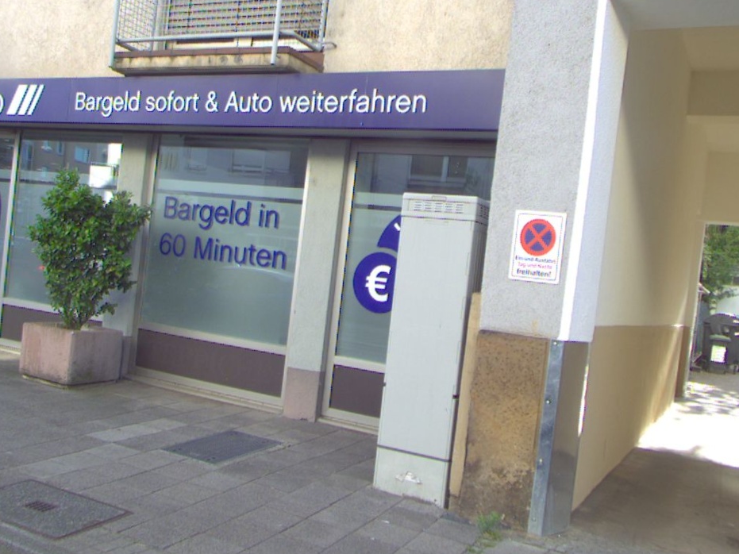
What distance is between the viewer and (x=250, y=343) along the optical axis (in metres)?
7.26

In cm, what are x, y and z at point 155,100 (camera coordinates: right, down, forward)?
(-198, -157, 719)

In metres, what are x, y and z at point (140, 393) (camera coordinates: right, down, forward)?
(-2.17, 1.06, 7.31)

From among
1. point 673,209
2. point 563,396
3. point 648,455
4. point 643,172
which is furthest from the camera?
point 673,209

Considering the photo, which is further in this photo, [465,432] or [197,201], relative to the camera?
[197,201]

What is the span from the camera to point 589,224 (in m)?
4.62

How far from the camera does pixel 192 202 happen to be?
26.3 ft

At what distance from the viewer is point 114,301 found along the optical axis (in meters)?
7.91

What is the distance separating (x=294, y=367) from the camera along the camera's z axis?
6.95 m

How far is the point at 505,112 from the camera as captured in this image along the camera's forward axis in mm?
4918

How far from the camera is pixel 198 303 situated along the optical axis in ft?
25.0

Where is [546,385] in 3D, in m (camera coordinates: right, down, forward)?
(1.02, 0.61, 4.59)

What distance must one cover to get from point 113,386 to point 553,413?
15.1 feet

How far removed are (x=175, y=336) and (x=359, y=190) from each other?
232cm

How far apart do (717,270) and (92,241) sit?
2411 cm

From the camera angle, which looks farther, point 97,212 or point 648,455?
point 648,455

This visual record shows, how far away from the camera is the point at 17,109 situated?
26.2 ft

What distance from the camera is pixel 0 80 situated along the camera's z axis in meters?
8.33

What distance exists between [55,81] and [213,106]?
266 cm

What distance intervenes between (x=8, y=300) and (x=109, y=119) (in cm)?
267

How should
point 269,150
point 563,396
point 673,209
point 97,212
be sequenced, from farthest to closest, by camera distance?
1. point 673,209
2. point 269,150
3. point 97,212
4. point 563,396

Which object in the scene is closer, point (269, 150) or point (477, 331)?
point (477, 331)

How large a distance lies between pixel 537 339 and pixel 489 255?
70 centimetres
